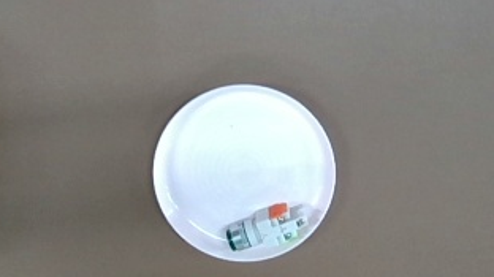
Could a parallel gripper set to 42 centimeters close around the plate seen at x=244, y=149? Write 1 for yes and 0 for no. 1
